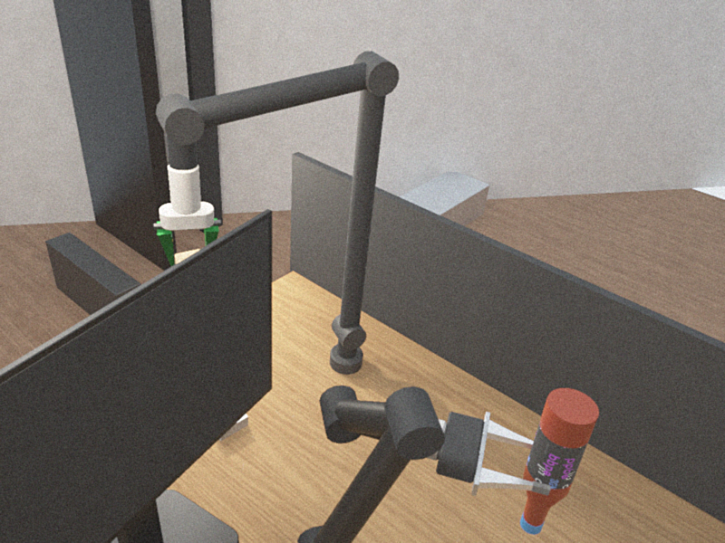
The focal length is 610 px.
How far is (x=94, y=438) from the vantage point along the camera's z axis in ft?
2.27

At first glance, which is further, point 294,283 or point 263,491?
point 294,283

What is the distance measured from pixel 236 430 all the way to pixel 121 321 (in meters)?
0.53

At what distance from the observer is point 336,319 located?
49.41 inches

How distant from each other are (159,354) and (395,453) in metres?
0.31

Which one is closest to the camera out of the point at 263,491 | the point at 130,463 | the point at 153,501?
the point at 130,463

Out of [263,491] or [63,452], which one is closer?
[63,452]

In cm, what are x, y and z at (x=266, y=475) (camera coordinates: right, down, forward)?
(-16.7, 35.7, 106.5)

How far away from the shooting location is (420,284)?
130.4 cm

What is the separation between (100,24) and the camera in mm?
2569

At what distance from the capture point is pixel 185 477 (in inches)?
41.28

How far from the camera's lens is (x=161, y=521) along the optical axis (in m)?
0.97

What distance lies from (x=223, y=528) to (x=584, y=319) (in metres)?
0.70

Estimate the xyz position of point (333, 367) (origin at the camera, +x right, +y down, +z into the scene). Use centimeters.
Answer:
(-6.2, 20.4, 128.6)

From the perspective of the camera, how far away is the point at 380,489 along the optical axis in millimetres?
702

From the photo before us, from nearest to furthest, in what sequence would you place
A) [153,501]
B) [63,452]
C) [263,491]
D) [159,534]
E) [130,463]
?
[63,452] → [130,463] → [153,501] → [159,534] → [263,491]

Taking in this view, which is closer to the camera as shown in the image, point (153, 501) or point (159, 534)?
point (153, 501)

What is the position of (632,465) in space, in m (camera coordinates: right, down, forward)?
(0.504, 0.363, 1.139)

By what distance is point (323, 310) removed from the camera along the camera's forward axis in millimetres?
1456

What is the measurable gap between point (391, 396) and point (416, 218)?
0.61 meters

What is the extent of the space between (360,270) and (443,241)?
0.19 metres

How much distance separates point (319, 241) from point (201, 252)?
72.9 cm

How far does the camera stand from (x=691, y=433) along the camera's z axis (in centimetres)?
103.3
